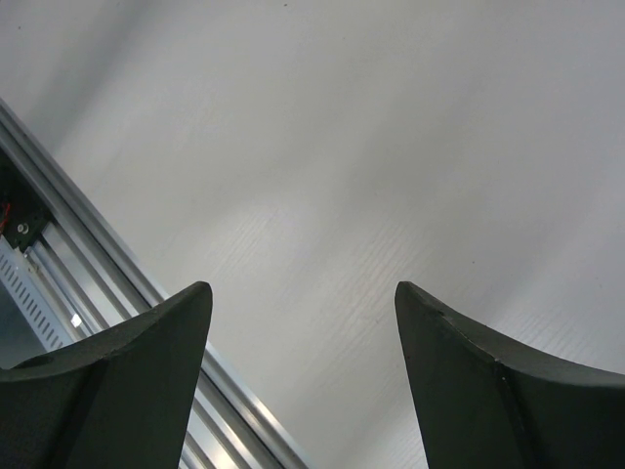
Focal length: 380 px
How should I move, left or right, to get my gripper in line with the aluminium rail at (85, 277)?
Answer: Left
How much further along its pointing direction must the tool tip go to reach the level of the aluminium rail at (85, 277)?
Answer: About 17.1 cm
